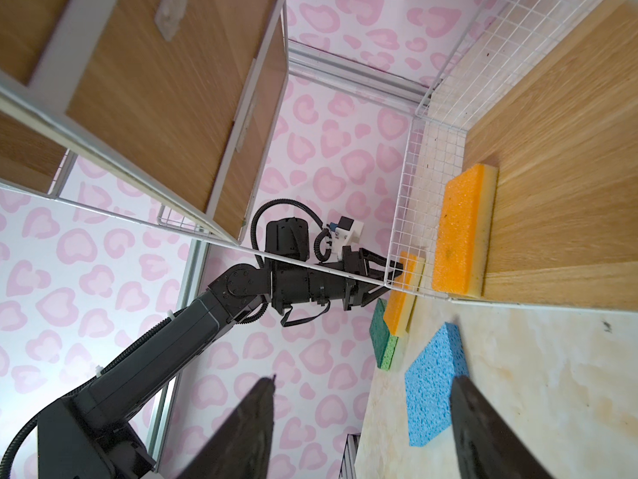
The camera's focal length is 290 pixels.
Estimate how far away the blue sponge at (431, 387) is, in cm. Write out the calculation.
Real span ≈ 13.9 cm
Edge pixels: (411, 446), (454, 324)
Span in the image = √((454 - 411)² + (446 - 324)²) = 129 px
Distance = focal length × real span / span in the image = 290 × 13.9 / 129 = 31.2 cm
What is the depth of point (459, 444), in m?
0.08
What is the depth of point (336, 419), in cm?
65.3
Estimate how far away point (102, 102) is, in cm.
9.6
